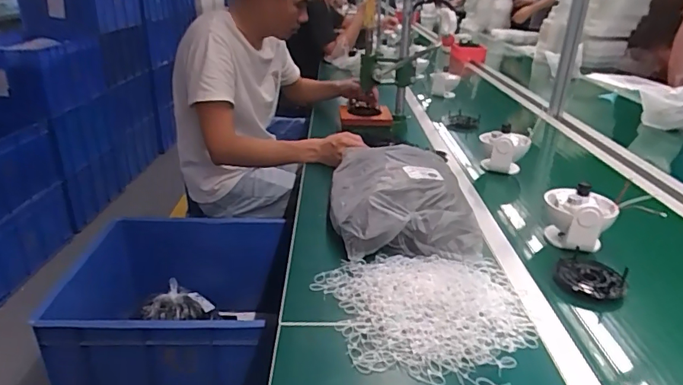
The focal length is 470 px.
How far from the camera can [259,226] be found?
128.8 centimetres

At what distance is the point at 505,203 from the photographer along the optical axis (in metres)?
1.176

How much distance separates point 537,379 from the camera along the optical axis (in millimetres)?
560

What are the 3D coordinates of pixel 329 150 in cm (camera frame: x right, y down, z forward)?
(-2.8, -10.3, 116.5)

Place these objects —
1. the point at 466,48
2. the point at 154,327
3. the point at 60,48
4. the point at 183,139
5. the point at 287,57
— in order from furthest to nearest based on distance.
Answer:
1. the point at 466,48
2. the point at 60,48
3. the point at 287,57
4. the point at 183,139
5. the point at 154,327

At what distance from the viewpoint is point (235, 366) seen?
0.955 metres

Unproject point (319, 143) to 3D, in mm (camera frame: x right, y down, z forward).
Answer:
(-57, -126, 1219)

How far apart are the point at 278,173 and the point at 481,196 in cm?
63.8

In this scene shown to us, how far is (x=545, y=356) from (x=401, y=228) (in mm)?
299

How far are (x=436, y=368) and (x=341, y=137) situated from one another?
0.697 meters

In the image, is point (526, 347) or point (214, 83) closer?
point (526, 347)

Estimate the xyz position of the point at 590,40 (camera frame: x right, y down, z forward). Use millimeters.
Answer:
(1222, -744, 2295)

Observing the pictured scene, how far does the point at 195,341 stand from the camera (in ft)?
3.006

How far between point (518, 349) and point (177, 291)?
96.0 cm

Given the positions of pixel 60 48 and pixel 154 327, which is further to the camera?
pixel 60 48

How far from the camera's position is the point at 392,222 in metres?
0.794

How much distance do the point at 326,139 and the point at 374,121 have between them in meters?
0.271

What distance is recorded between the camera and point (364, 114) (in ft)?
4.771

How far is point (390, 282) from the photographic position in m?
0.710

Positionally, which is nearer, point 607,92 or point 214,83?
point 214,83

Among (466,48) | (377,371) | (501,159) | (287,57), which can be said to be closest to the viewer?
(377,371)

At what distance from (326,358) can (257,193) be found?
0.900 metres

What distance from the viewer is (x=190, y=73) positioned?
1139 mm
